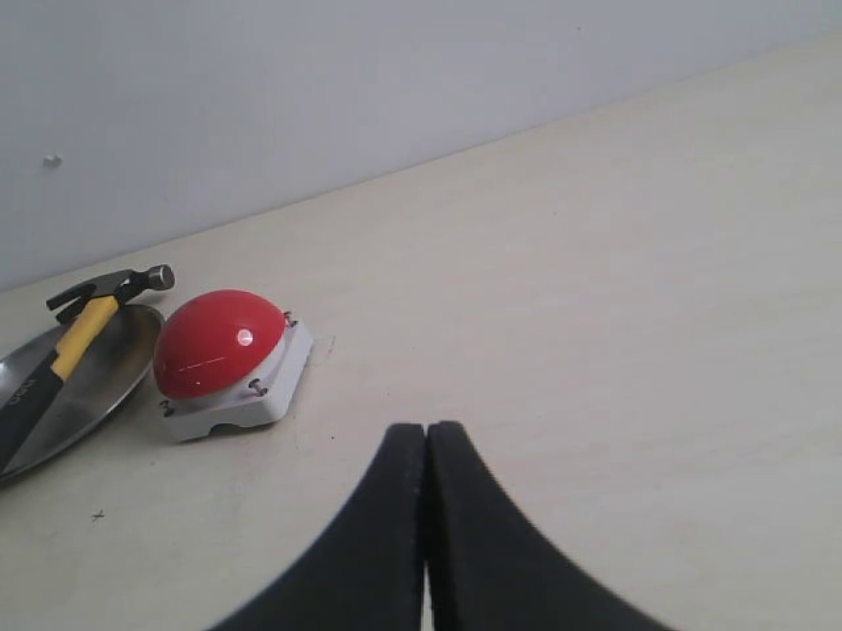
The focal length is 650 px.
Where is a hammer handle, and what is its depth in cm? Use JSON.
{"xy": [21, 413], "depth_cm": 45.0}
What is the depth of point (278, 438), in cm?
41.8
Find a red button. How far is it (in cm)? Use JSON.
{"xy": [217, 338], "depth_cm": 42.0}
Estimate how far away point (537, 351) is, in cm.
40.0
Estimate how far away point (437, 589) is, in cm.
9.7
